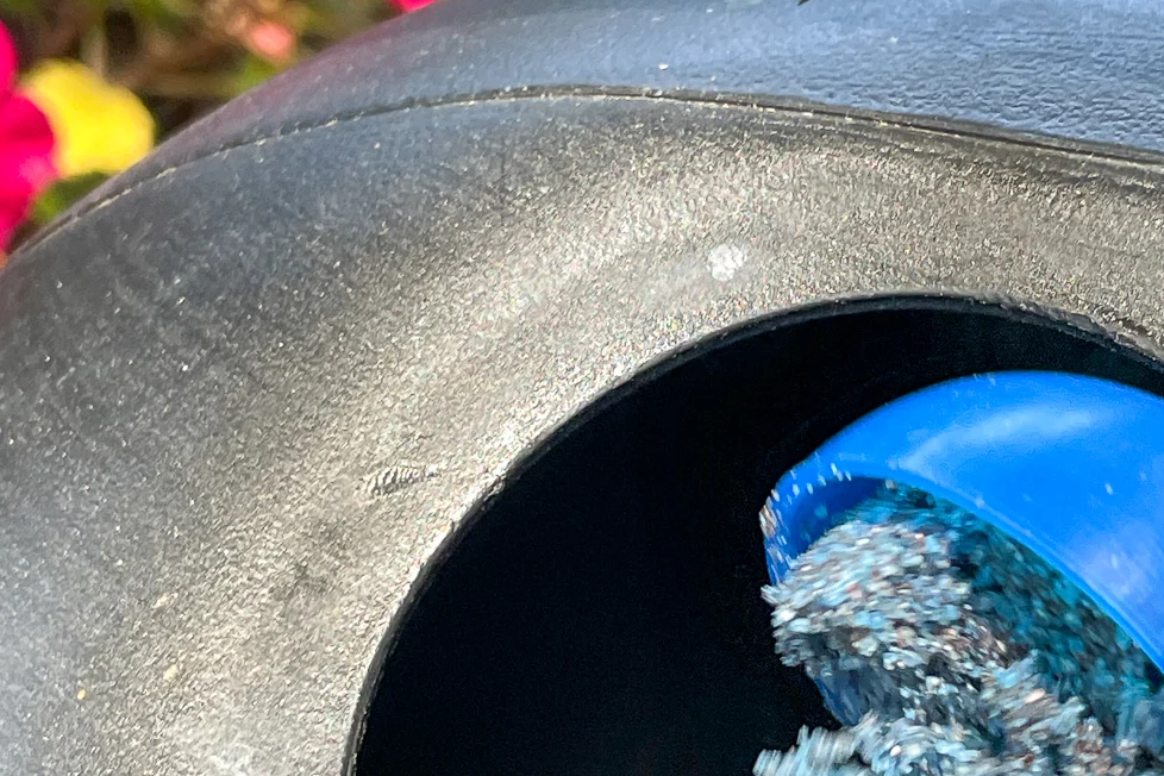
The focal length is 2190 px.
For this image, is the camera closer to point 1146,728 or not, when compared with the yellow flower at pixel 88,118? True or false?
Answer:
True.
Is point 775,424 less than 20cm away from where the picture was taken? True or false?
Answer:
False.
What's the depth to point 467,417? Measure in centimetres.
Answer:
24.3cm.
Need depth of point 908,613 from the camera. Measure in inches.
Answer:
10.4in.
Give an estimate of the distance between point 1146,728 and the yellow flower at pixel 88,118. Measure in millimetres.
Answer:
218mm.
